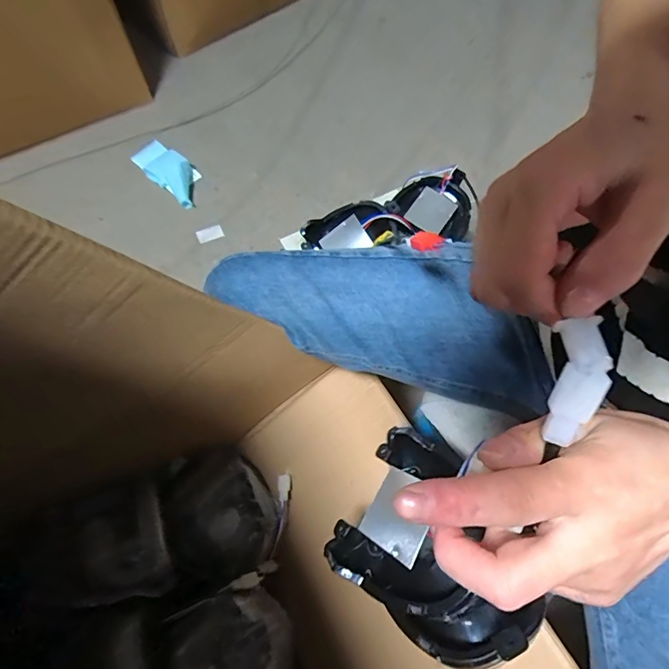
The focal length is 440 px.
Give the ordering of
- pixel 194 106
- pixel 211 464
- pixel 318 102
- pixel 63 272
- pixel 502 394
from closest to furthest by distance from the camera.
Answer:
pixel 63 272, pixel 502 394, pixel 211 464, pixel 194 106, pixel 318 102

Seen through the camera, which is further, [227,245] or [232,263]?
[227,245]

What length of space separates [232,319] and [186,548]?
294 mm

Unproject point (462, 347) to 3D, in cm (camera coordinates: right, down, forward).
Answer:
(11.8, 1.2, 40.2)

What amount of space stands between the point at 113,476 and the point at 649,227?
52.7 centimetres

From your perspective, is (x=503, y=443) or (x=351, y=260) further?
(x=351, y=260)

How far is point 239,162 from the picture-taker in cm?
120.8

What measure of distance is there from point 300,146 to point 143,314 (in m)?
1.03

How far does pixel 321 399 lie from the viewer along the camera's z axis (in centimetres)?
55.6

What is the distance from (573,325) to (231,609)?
1.567ft

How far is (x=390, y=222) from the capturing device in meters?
0.65

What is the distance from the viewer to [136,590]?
450mm

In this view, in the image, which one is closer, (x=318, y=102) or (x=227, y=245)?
(x=227, y=245)

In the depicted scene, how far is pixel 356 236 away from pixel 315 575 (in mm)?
481

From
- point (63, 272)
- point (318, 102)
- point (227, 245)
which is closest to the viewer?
point (63, 272)

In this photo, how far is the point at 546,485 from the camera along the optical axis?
14.9cm

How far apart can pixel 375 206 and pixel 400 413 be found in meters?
0.33

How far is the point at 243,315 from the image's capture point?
0.37 meters

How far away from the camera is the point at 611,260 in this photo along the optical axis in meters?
0.15

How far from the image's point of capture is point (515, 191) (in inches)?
6.30

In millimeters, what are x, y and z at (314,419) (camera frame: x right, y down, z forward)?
(-26, 109, 563)

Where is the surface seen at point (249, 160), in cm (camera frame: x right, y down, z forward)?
(-23.9, -48.9, 122.4)

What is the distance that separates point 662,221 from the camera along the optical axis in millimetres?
144
